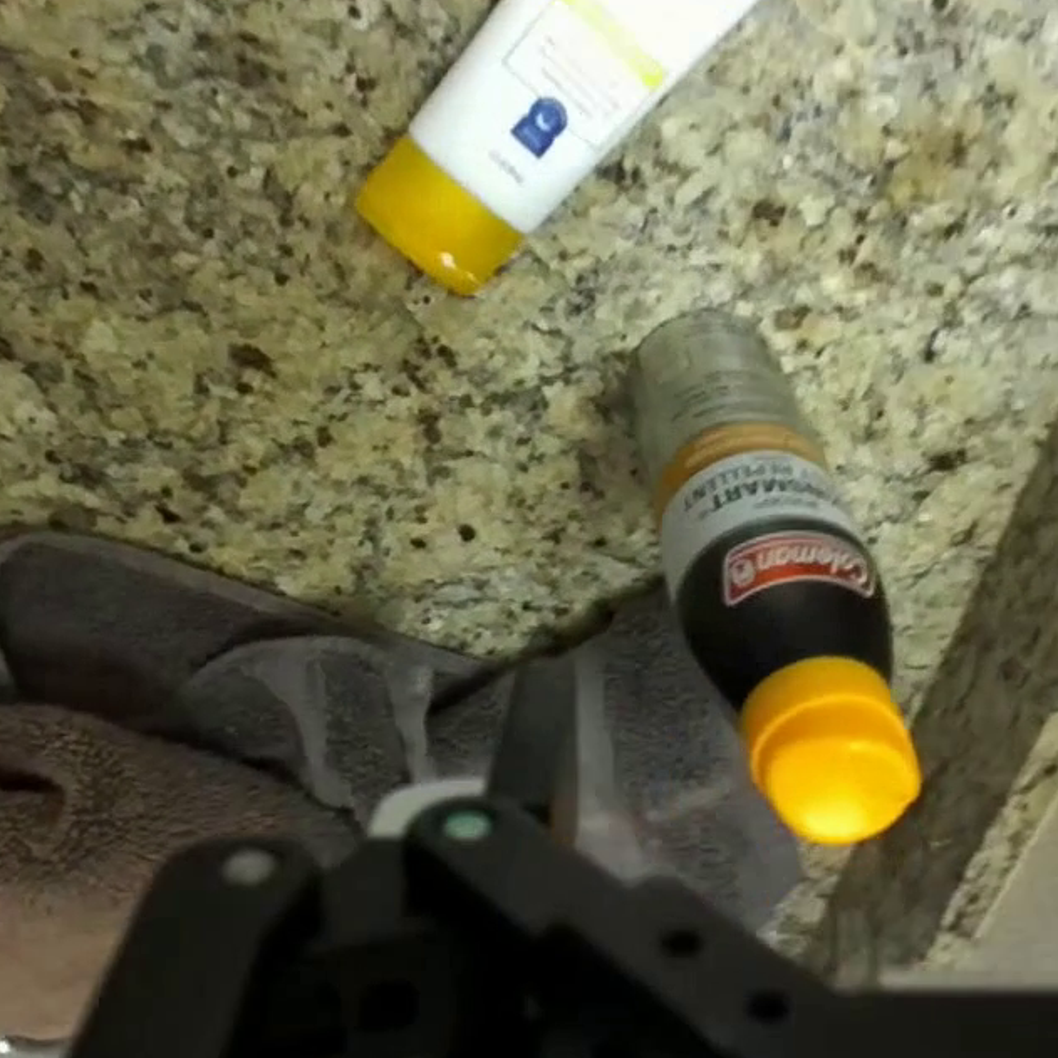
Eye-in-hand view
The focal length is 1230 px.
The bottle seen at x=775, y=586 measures 0.05 m across.
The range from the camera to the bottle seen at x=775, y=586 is 0.27 m.
